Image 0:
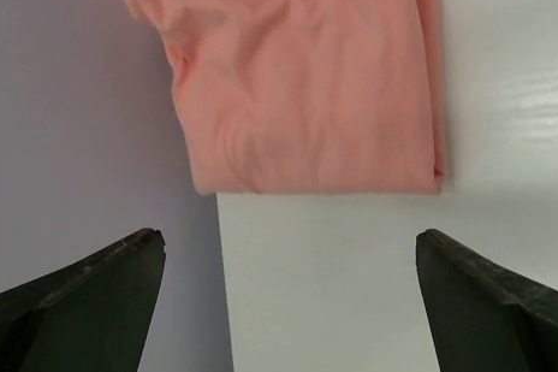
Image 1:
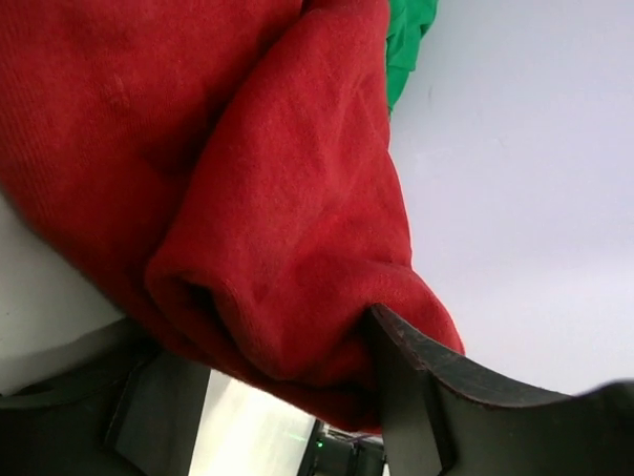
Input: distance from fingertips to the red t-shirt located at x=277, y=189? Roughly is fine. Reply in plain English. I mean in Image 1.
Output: That's about 59 millimeters.
